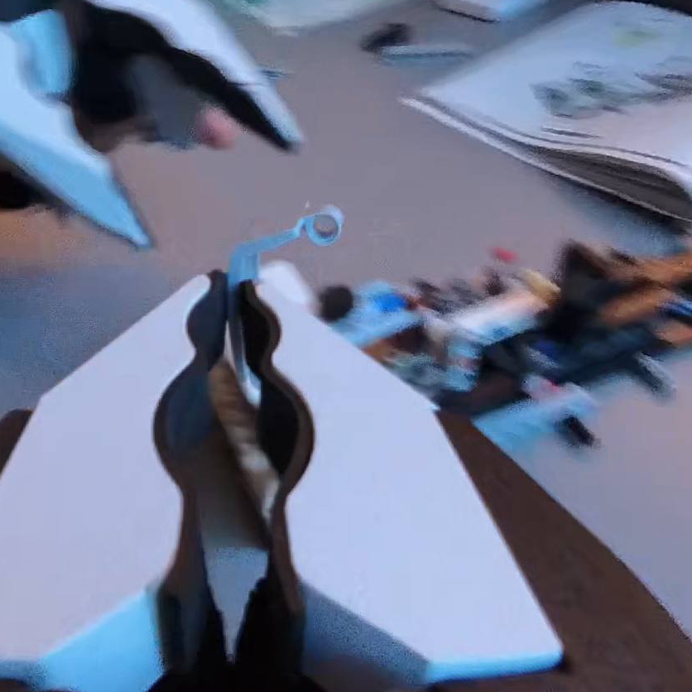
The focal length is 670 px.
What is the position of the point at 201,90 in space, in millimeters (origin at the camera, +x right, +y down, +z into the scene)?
(-52, -89, 228)

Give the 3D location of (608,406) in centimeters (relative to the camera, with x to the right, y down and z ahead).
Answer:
(9.3, 2.2, 26.4)

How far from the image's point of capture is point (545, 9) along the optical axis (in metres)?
0.50

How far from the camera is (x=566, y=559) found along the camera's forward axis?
78mm

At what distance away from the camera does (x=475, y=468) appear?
3.52 inches

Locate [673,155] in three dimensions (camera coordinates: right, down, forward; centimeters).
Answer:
(14.1, -8.5, 32.6)

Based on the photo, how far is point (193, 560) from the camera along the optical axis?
0.07 metres

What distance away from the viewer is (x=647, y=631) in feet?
0.23

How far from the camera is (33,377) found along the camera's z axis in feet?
0.93

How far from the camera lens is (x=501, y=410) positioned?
0.797 ft

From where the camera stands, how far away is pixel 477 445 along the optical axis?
0.306 feet

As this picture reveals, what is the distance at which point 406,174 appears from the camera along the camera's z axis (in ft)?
1.22
